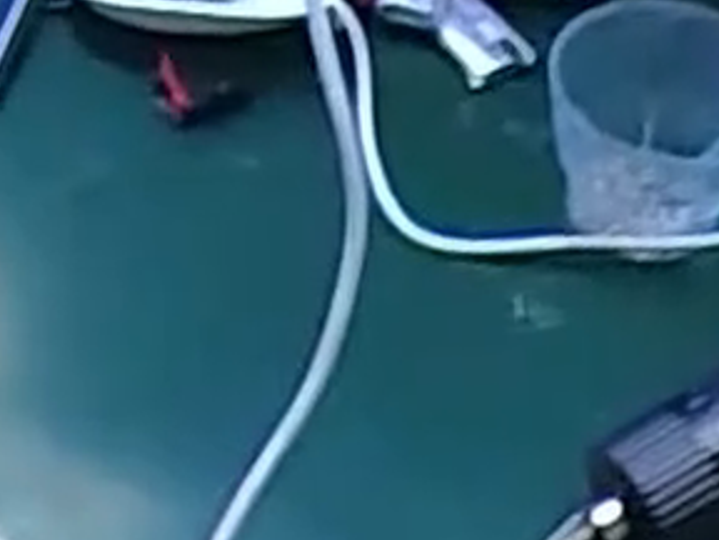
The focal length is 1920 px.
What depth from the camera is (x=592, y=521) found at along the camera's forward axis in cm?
44.2

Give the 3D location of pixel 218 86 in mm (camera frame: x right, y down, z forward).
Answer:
(-40, -53, 552)

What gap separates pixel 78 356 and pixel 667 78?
0.208 meters

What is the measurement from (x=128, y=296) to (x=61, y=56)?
0.251 ft

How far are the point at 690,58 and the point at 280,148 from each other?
0.120 meters

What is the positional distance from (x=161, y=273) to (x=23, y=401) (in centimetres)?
6.8

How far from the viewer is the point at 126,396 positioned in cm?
60.8

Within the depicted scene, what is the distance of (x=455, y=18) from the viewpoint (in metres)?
0.574

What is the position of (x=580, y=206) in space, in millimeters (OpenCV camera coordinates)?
(61, -18, 525)

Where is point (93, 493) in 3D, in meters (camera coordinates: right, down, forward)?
(-0.084, 0.071, 0.618)

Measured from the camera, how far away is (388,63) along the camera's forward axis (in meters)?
0.569

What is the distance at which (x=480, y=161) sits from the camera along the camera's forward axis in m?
0.544

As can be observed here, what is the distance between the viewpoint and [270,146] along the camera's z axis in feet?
1.818

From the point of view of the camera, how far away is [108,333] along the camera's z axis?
23.66 inches

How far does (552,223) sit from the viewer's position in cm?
52.1

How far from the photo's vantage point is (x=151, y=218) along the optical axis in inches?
22.75
